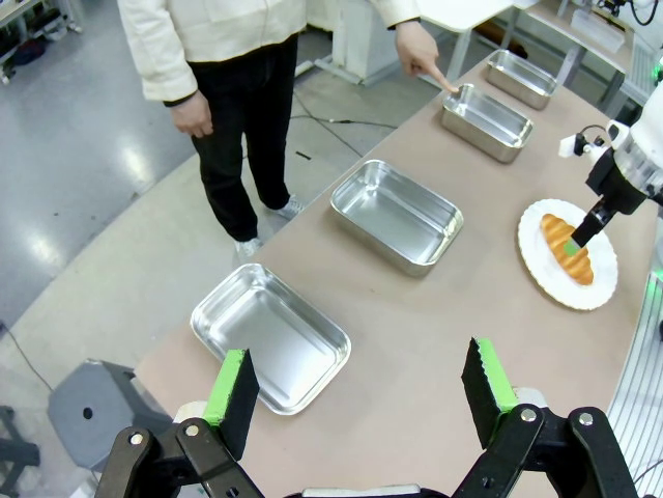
Please estimate how far the plate near column 540, row 222 lies from the point at column 29, row 138. Use cm.
Answer:
297.2 cm
Please estimate how far the point at column 74, row 91 lies from the point at column 414, row 94. Use cm.
Answer:
250.7 cm
Please estimate how far the point at column 309, row 253 lies from the point at column 455, row 274. Use cm.
Answer:
22.6 cm
Please estimate how far the point at column 421, row 246 lies from the point at column 303, row 247. Use cm.
Answer:
18.3 cm
Can you tell how far the plate near column 540, row 222 is from the camera, in cm?
Answer:
59.7 cm
